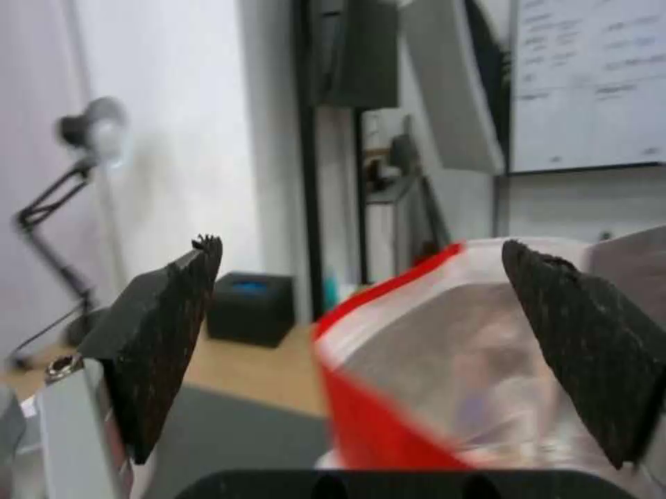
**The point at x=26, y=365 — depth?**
0.79 metres

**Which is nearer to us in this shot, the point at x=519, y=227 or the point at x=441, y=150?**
the point at x=441, y=150

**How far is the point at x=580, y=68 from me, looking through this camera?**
2.24 metres

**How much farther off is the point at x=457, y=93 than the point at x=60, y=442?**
1.45 metres

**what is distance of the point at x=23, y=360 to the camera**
0.79 metres

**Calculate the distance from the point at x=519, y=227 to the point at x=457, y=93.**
1.56 metres

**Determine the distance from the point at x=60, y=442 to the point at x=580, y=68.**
2.91 metres

